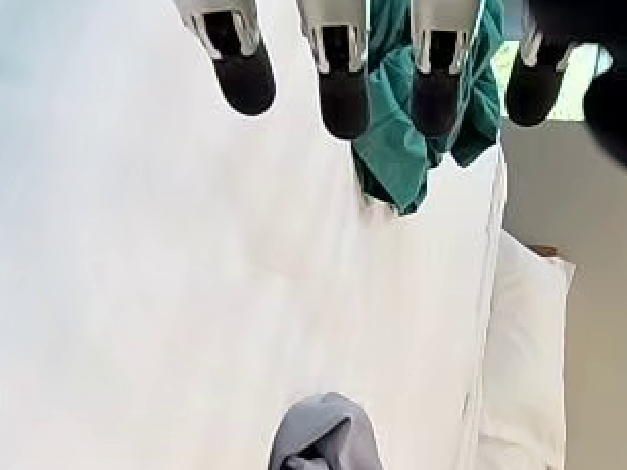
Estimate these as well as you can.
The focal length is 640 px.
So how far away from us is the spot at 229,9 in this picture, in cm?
Somewhere near 14.5 cm.
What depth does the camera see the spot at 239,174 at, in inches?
Somewhere near 15.0 in.
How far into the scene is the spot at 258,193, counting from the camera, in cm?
Maybe 40.3 cm.
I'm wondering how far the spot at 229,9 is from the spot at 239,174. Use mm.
About 237 mm.
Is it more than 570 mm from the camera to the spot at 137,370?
no
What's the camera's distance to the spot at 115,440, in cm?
About 29.0 cm from the camera.
